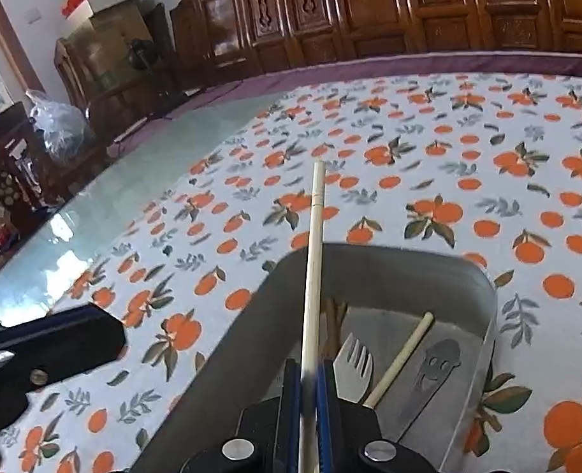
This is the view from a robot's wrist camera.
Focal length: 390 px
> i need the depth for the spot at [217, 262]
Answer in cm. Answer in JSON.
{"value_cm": 34.9}
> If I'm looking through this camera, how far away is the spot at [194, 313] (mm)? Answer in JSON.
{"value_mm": 305}
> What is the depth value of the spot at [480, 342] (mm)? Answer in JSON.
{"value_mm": 191}
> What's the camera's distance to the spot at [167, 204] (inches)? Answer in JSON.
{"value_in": 19.7}
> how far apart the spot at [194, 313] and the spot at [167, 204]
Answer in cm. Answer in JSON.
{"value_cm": 23.7}
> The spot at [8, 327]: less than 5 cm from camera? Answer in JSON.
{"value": false}
